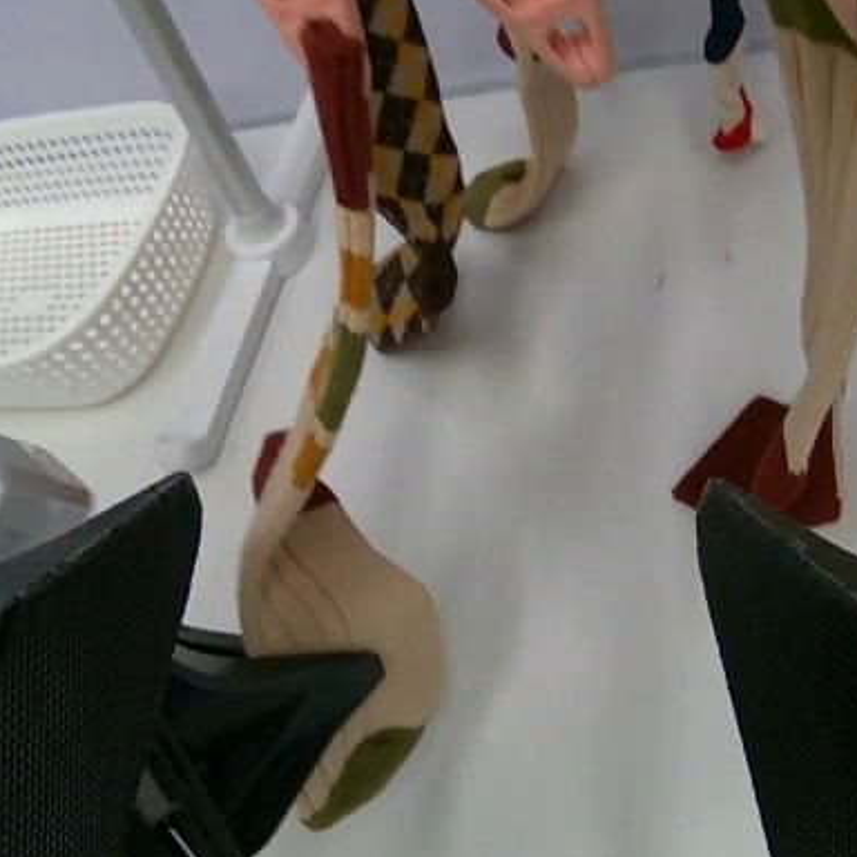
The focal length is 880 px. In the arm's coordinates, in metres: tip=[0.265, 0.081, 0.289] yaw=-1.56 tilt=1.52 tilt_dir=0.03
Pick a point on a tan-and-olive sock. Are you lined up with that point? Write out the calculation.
Tan-and-olive sock: at (505, 195)
Spot straight below the gripper: (662, 807)
Gap right in the image ≈ -0.048 m
Gap up in the image ≈ 0.354 m
Image right, in the arm's axes = (cos(yaw), sin(yaw)) = (cos(-1.56), sin(-1.56)) = (0.011, -1.000)
Image up, in the arm's axes = (-sin(yaw), cos(yaw)) = (1.000, 0.011)
Move = gap right × image right + gap up × image up = -0.048 × (0.011, -1.000) + 0.354 × (1.000, 0.011) = (0.353, 0.052) m
Goal = tip + move = (0.265, 0.081) + (0.353, 0.052) = (0.618, 0.133) m
Length of the move = √(0.353² + 0.052²) = 0.357 m
Lined up (within 0.02 m)? 0.357 ≥ 0.02, so no
